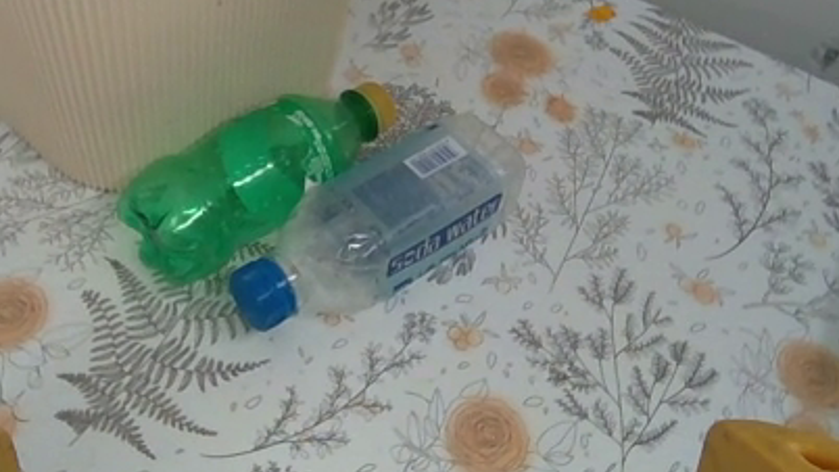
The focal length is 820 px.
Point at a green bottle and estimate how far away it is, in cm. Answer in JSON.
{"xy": [236, 182], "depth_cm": 40.0}
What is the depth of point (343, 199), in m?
0.401
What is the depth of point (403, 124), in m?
0.512
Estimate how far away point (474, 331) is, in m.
0.417
